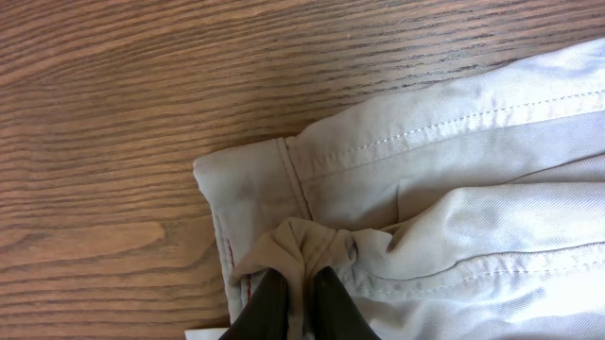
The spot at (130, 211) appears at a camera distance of 0.159 metres.
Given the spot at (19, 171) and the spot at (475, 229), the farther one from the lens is the spot at (19, 171).
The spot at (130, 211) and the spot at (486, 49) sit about 0.182 metres from each other.
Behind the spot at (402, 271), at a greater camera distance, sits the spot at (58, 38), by 0.023 metres.
